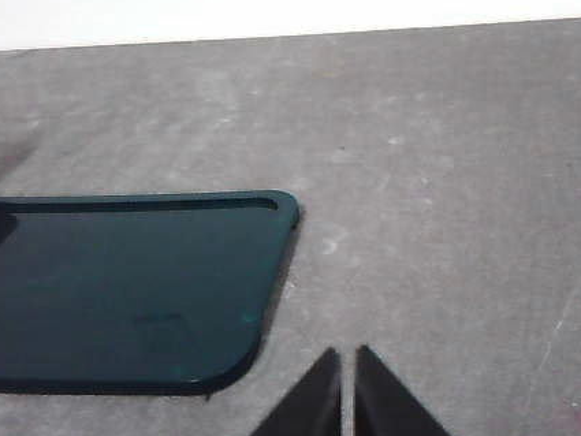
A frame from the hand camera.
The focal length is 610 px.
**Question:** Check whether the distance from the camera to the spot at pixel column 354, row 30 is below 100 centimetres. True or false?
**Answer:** True

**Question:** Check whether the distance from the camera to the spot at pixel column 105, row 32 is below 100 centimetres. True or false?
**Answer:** True

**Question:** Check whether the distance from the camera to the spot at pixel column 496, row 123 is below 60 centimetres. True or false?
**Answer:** True

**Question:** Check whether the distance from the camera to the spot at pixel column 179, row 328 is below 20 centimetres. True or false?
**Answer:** False

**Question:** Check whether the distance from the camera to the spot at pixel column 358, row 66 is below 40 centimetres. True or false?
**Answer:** False

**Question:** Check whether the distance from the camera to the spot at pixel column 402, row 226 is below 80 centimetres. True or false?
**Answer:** True

